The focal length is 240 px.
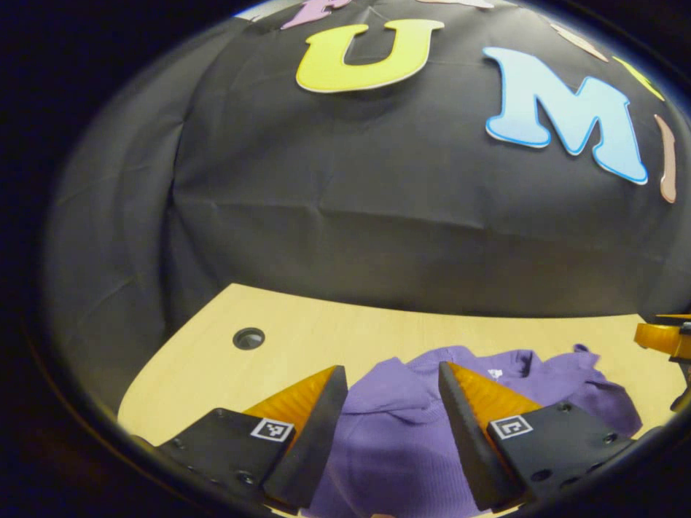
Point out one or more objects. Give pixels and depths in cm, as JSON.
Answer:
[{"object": "table", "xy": [377, 328], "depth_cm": 39.2}]

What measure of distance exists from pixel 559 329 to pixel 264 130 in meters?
0.872

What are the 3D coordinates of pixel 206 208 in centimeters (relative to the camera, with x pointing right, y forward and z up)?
(-45.8, 64.2, 18.0)

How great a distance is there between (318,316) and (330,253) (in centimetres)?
15.7

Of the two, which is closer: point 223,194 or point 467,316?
point 467,316

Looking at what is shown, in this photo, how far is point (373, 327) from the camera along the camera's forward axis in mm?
393

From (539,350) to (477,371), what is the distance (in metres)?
0.155

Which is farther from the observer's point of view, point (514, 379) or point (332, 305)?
point (332, 305)

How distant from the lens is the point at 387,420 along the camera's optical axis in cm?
20.5

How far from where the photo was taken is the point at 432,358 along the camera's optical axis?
11.32 inches

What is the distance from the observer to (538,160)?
0.901 ft

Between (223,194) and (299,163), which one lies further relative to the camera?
(223,194)

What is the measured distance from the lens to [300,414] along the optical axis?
82 mm

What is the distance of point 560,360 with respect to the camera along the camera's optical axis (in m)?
0.235

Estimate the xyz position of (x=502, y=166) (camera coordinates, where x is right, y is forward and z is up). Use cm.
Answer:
(26.5, 31.0, 19.1)

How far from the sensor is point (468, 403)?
0.077 meters

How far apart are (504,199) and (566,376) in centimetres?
37.7

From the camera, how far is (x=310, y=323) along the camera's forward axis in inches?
15.96
